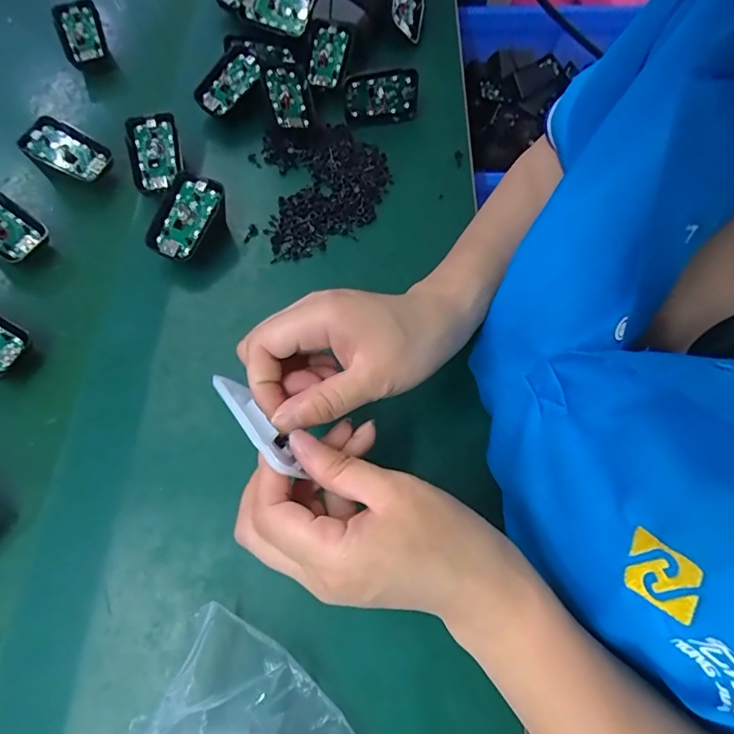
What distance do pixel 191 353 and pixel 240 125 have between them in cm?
23.1

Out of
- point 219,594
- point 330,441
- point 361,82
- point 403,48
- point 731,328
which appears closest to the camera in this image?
point 731,328

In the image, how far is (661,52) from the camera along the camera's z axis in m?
0.210

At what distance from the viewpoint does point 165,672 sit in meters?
0.251

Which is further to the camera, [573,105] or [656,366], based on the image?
[573,105]

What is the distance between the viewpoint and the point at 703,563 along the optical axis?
153 mm

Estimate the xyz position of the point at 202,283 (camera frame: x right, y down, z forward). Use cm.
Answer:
(-13.5, -6.7, 37.8)

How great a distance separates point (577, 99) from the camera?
1.062 ft

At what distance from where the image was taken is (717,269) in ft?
0.577

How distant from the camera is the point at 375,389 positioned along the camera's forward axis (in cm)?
23.8

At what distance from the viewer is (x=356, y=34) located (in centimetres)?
47.9

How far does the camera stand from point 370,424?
0.814 ft

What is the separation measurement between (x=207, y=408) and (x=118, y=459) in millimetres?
67

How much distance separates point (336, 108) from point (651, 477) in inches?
16.77

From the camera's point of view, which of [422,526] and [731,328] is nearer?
[731,328]

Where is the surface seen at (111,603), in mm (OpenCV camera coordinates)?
(-152, 140, 263)

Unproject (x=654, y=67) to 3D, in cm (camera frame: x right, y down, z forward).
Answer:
(11.8, -12.4, 21.2)

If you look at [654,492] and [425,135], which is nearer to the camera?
[654,492]

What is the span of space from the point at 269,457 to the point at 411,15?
1.734 ft

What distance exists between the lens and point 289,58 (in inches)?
18.33

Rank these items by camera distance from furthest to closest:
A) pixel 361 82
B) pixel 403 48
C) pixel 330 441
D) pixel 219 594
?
pixel 403 48
pixel 361 82
pixel 219 594
pixel 330 441

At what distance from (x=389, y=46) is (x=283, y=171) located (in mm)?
205

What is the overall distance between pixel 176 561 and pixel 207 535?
0.023m
